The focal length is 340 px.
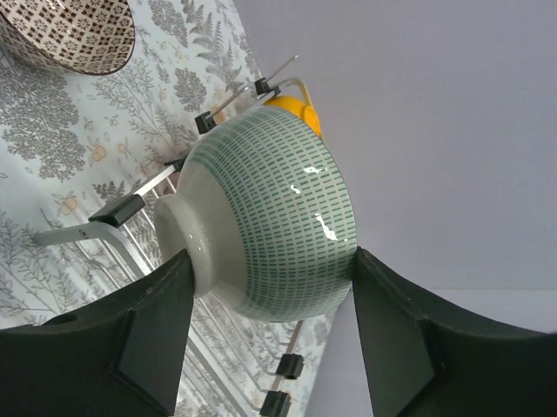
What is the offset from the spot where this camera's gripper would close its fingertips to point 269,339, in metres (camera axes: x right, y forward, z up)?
(-0.013, 0.386, -0.180)

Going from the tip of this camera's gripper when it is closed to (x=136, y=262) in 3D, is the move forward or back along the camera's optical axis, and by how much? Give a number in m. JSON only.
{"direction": "forward", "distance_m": 0.087}

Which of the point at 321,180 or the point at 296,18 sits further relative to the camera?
the point at 296,18

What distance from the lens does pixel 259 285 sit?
0.440 ft

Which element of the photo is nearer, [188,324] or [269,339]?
[188,324]

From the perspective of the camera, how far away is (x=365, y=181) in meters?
0.70

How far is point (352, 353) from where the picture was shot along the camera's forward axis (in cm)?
72.8

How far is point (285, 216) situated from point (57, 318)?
0.08 m

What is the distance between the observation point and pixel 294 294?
13.6 cm

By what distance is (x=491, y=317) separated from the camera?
2.246 ft

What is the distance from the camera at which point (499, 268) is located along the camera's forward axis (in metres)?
0.70

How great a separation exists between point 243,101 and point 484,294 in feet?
2.11

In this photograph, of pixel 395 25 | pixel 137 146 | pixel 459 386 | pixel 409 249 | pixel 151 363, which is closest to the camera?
pixel 459 386

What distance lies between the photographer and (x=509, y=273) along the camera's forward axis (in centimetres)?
70.1

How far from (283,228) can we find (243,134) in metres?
0.04

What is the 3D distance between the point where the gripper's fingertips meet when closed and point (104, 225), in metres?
0.14

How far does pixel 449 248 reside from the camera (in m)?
0.72

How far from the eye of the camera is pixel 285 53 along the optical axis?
1.993 ft

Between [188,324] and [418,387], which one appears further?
[188,324]

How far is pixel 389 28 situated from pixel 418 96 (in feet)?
0.39

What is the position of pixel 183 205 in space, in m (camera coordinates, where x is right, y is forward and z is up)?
(-0.039, 0.139, 0.003)

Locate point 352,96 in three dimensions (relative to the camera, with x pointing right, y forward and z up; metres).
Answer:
(0.132, 0.609, 0.207)

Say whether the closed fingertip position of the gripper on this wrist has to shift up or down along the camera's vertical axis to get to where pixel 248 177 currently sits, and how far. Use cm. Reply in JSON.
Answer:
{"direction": "up", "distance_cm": 3.2}

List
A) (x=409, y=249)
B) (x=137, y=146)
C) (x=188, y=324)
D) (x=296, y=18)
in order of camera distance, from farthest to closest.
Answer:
1. (x=409, y=249)
2. (x=296, y=18)
3. (x=137, y=146)
4. (x=188, y=324)

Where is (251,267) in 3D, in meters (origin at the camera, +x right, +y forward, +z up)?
(-0.010, 0.132, -0.021)

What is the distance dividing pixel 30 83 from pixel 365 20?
0.47m

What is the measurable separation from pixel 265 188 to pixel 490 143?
1.914 feet
